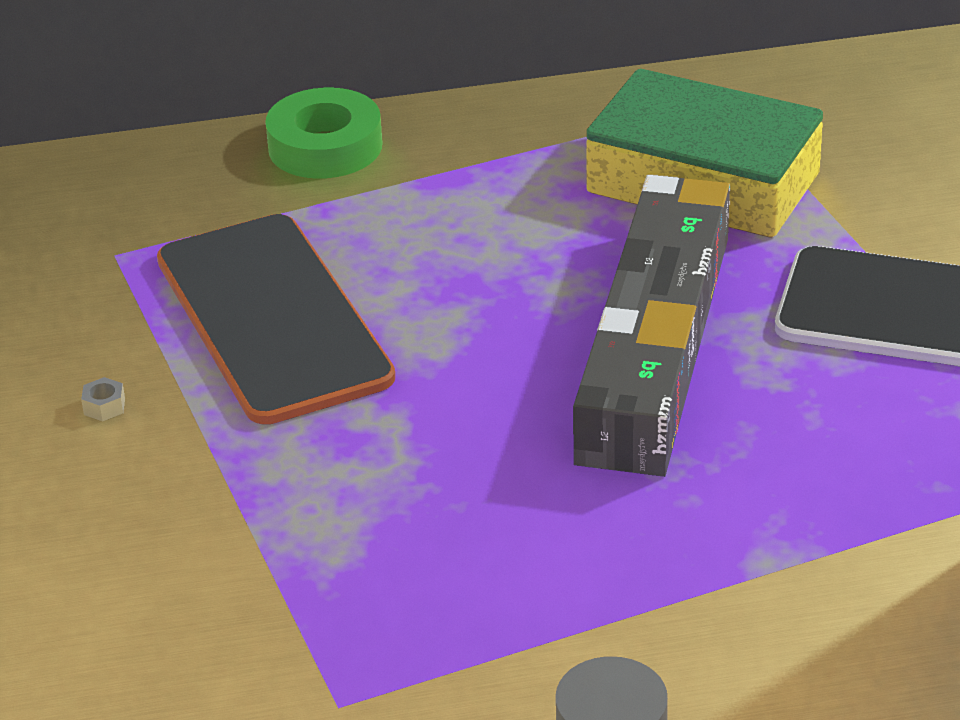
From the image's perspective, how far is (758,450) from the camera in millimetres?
1158

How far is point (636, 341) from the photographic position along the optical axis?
1167mm

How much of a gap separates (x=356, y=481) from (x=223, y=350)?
0.381ft

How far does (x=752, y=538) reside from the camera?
111.0 centimetres

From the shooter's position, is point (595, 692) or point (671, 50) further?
point (671, 50)

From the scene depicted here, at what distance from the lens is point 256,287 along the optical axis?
1.260m

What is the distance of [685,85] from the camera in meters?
1.340

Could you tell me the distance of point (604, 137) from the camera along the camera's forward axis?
4.276 ft

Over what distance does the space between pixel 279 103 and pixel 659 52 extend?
379 millimetres

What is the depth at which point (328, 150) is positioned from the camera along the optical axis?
1342mm

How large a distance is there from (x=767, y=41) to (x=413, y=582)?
0.705 m

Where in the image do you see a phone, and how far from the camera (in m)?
(274,319), 1.238 m

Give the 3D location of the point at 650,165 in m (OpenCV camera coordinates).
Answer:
(0.091, -0.103, 1.300)

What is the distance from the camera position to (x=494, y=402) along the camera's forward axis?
46.97 inches

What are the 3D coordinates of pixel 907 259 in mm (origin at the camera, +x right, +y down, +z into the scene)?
(221, -52, 1261)

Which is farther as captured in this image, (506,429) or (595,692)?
(506,429)

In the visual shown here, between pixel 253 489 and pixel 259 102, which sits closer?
pixel 253 489

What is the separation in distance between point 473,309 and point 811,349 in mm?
173
